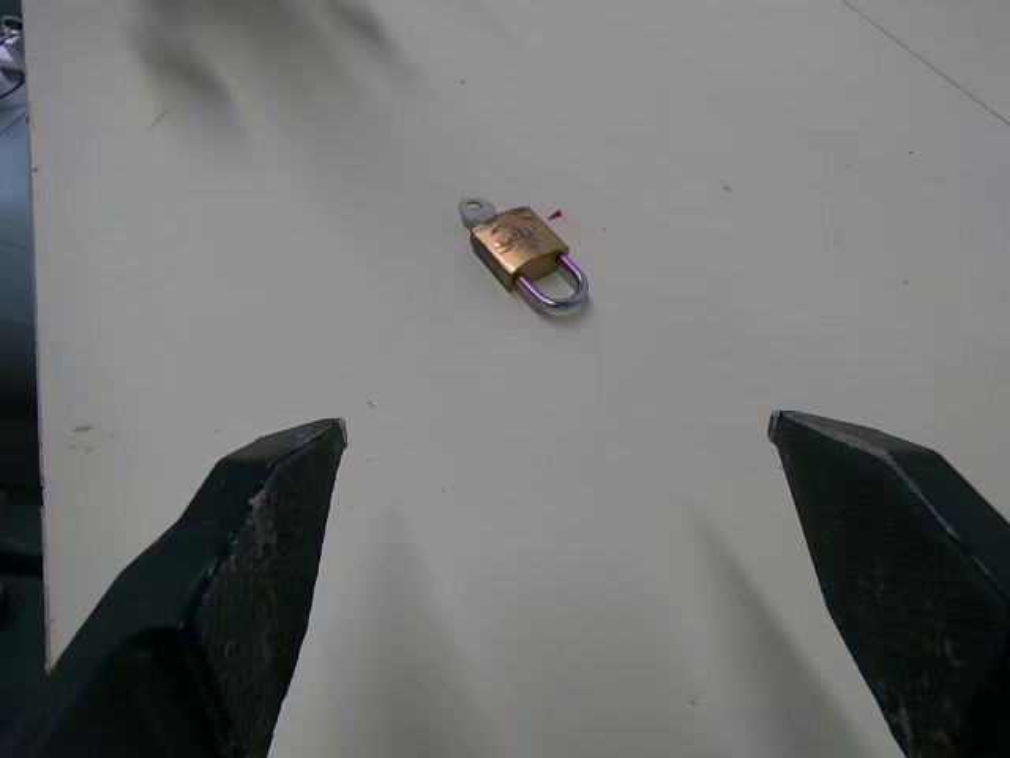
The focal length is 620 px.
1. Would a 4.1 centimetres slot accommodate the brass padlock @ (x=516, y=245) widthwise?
yes
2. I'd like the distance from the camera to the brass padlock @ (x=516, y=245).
about 7.7 inches
